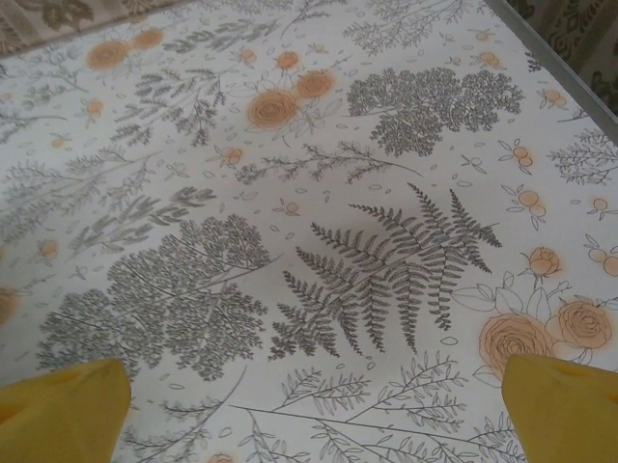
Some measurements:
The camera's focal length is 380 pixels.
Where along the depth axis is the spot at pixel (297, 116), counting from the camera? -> The camera depth at the spot at pixel (297, 116) is 29 cm.
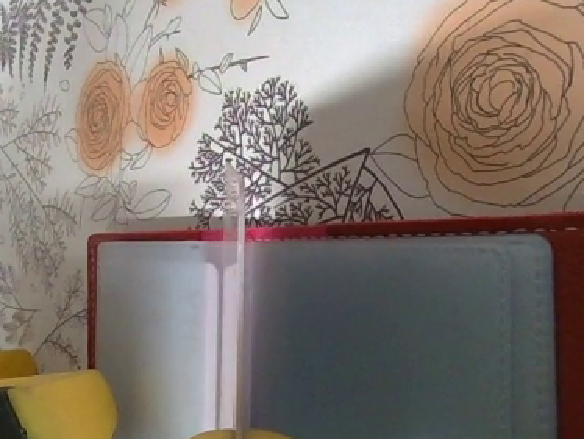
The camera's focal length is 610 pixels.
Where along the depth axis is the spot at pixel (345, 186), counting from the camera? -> The camera depth at the spot at pixel (345, 186) is 13 cm.
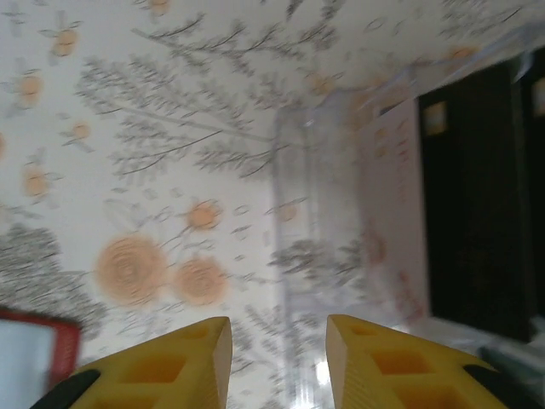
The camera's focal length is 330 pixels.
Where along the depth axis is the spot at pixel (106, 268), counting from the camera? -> The camera depth at the spot at pixel (106, 268) is 20 cm.
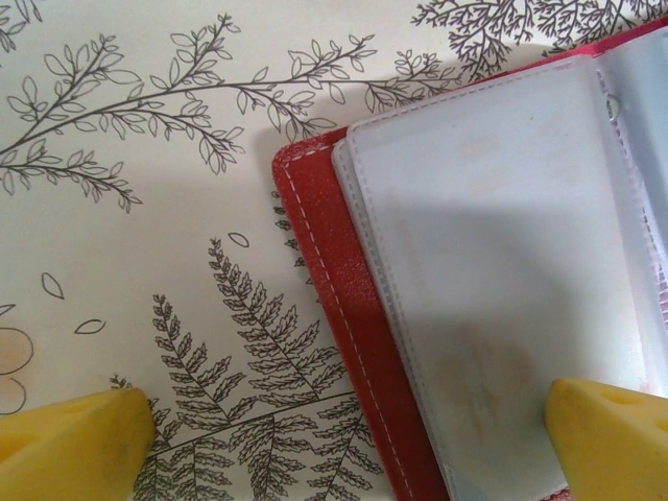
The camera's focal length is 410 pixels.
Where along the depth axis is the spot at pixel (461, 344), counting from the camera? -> The camera depth at the spot at pixel (461, 344) is 9 cm.
